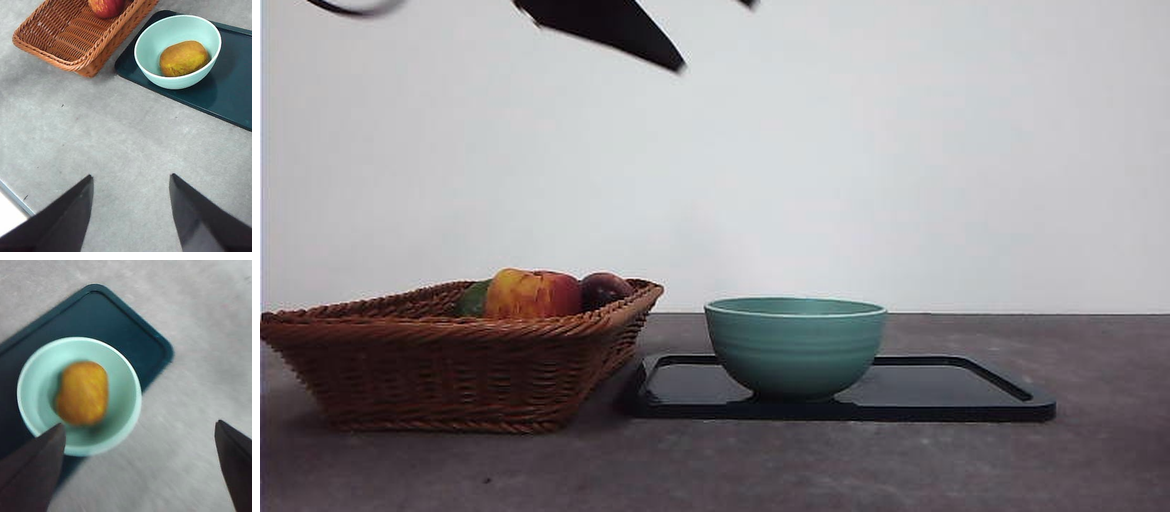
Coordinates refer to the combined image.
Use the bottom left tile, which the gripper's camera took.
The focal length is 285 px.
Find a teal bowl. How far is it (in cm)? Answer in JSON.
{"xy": [36, 375], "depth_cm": 30.5}
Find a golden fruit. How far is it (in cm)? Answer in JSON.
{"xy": [81, 392], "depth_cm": 30.2}
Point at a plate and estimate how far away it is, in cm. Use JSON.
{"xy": [122, 421], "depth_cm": 30.4}
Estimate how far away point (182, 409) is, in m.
0.378
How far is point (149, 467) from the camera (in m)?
0.333
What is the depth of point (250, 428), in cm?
39.4
